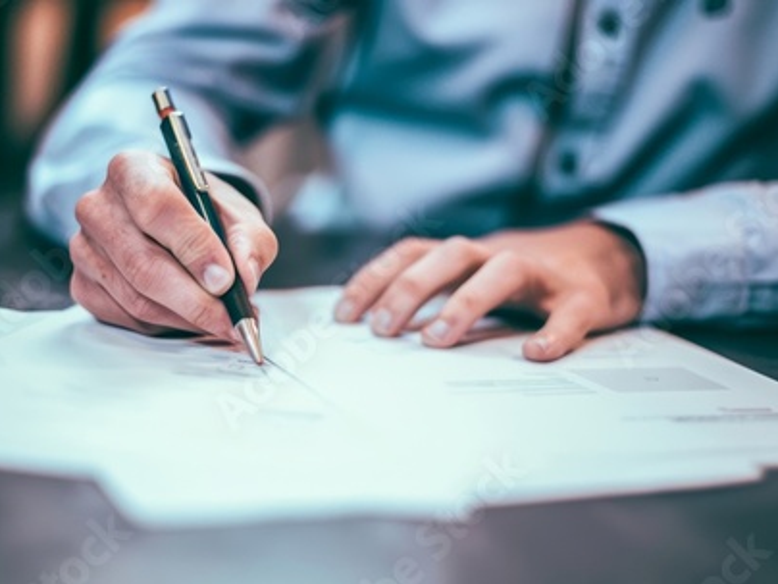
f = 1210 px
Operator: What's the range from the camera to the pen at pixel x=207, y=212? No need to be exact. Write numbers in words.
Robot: five hundred ten millimetres
